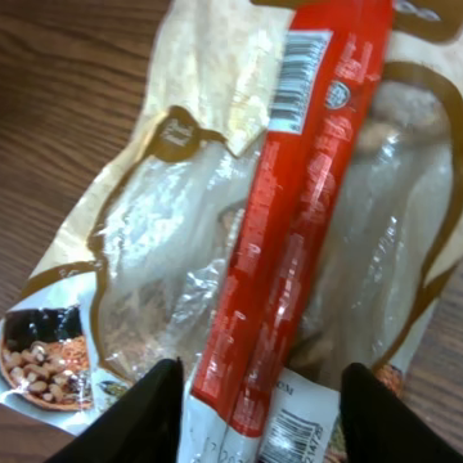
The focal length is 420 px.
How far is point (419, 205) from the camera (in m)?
0.129
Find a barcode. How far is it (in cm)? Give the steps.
Position in the image: (308, 44)
Edges: (287, 131), (310, 31)
Span in pixels = √((310 − 287)² + (131 − 31)²) = 103 px
Physical span ≈ 3.2 cm
Depth = focal length × physical span ÷ span in pixels = 420 × 3.2 ÷ 103 = 13.0 cm
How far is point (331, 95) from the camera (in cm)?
11.6
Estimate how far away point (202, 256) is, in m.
0.140
